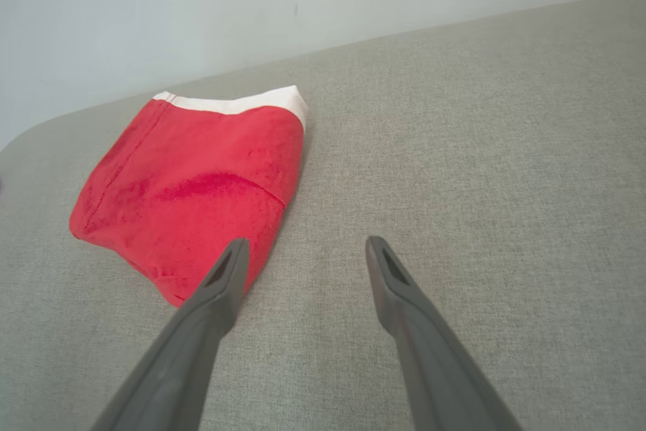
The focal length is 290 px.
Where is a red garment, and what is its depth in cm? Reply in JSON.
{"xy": [190, 186], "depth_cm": 22.0}
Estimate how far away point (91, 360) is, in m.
0.23
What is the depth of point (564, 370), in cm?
14.8
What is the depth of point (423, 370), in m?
0.06
